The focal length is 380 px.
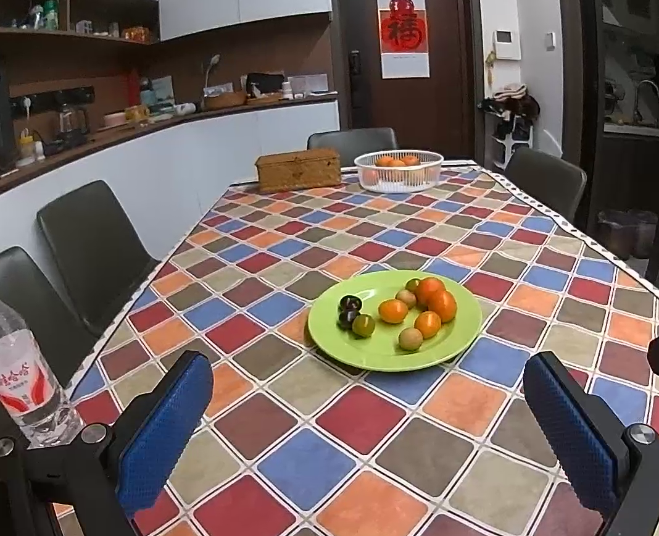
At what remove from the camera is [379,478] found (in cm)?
28.9

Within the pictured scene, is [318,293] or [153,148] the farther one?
[153,148]

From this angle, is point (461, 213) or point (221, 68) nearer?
point (461, 213)

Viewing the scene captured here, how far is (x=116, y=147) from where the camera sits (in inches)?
51.35

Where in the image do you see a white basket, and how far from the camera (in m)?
[398,181], 0.986 m

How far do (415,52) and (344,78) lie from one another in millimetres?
560

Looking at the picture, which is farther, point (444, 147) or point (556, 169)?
point (444, 147)

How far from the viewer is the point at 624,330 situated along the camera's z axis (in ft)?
1.270

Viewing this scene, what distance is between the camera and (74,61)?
140.3 centimetres

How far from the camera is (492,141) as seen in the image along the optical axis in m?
2.246

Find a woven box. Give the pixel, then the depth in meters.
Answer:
(299,170), 1.113 meters

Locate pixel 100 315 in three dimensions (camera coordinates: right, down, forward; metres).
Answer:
(-0.688, 0.149, 0.986)

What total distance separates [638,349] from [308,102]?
2017 mm

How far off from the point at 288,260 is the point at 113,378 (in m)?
0.375

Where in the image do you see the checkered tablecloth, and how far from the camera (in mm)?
[348,494], 279 mm

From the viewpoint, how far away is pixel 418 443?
0.318 metres

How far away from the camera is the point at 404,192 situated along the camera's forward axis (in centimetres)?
100.5

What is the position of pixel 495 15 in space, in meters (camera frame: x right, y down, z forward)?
(1.069, -1.677, 1.929)

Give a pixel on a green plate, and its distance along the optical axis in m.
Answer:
(452, 348), 0.403 m

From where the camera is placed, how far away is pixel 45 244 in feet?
2.866

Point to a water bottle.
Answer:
[17, 370]

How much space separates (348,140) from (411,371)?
1228 mm
